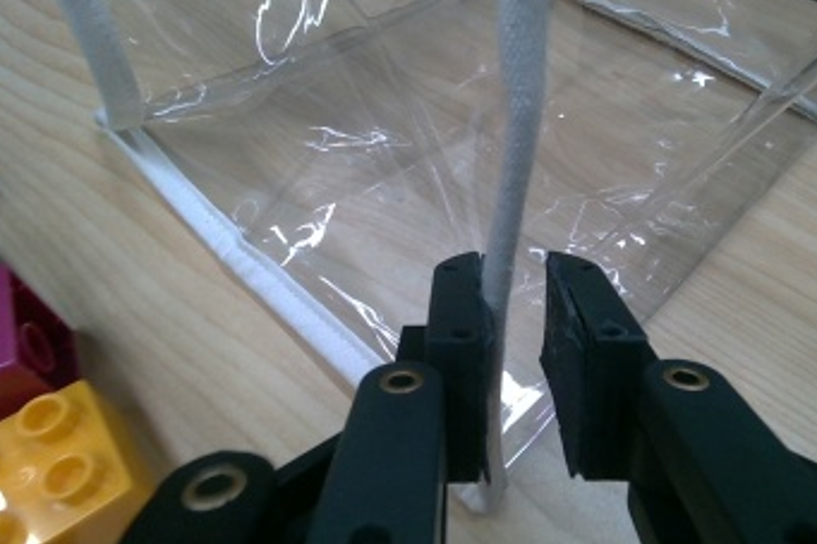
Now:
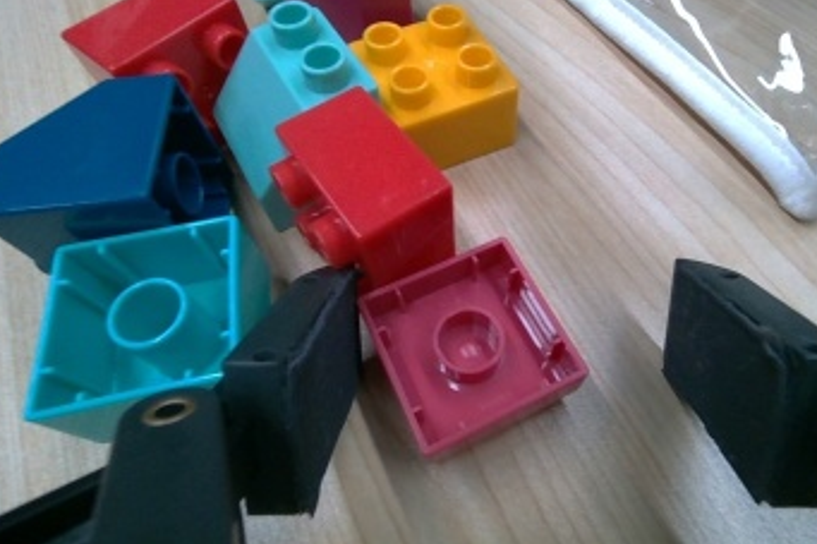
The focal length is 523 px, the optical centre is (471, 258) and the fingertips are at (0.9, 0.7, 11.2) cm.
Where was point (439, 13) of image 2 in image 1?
[34, 410]
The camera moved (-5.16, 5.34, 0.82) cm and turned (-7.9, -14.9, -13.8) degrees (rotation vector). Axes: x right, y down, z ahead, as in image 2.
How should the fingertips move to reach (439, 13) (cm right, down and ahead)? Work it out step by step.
Match in image 1: (34, 410)
Lens distortion: small
Without the rotation = (34, 410) rotated by (7.9, 14.9, 13.8) degrees = (220, 243)
Disparity in y = 243 − 13 = 230 px
Pixels from centre = 243 − 258 = -15 px
Depth = (focal length × move down − pixels from centre × move ahead) ÷ disparity = (523 × 5.34 − (-15) × 0.82) ÷ 230 = (2792.82 − (-12.3)) ÷ 230 = 2805.12 ÷ 230 = 12.2 cm
Right of the camera = (x − centre x) × depth ÷ focal length = (439 − 471) × 12.2 ÷ 523 = -0.7 cm
Down from the camera = (y − centre y) × depth ÷ focal length = (13 − 258) × 12.2 ÷ 523 = -5.7 cm
Offset = (right, down, depth) − fingertips = (-0.7, -5.7, 12.2) − (0.9, 0.7, 11.2) = (-1.6, -6.4, 1.0) cm
Between the fingers? no
